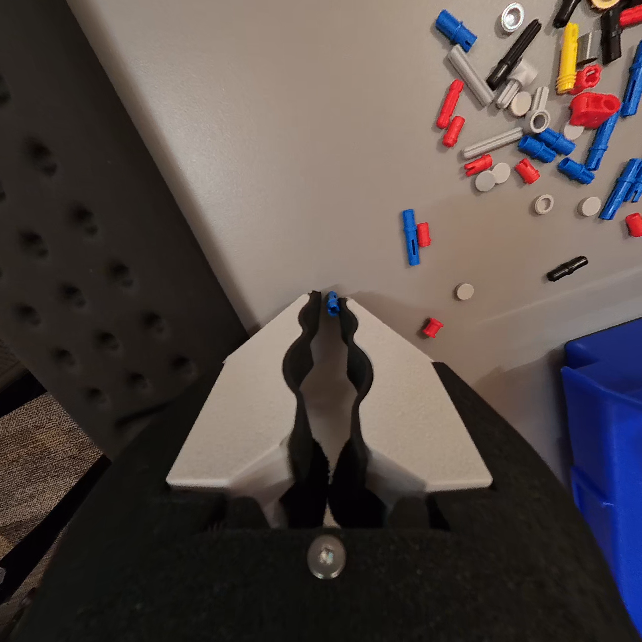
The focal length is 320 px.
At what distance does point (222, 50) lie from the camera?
0.125m

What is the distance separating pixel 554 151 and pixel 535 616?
0.516ft

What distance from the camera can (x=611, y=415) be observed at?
11.8 centimetres

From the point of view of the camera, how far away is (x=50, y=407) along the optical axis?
993 mm

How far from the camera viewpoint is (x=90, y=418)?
0.514 ft

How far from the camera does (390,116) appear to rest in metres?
0.131

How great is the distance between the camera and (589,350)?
146 millimetres

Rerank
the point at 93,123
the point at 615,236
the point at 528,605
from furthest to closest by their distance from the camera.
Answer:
the point at 615,236 > the point at 93,123 > the point at 528,605

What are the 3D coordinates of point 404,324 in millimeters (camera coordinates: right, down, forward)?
(43, 3, 160)

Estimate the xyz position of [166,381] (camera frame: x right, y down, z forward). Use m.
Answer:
(-0.069, 0.028, 0.147)

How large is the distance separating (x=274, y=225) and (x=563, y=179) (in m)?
0.126

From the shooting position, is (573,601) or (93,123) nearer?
(573,601)

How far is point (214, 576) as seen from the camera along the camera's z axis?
1.83 inches

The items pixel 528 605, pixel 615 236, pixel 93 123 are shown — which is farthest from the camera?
pixel 615 236

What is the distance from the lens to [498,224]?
0.471 ft

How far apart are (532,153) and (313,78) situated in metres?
0.092

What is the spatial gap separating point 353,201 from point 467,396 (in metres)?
0.096

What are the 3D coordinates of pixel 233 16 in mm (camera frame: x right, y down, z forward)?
(-31, -109, 122)

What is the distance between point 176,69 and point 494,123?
0.125 meters

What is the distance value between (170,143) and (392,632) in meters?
0.163

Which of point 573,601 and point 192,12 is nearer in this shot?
point 573,601

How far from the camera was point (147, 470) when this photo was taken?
2.60 inches
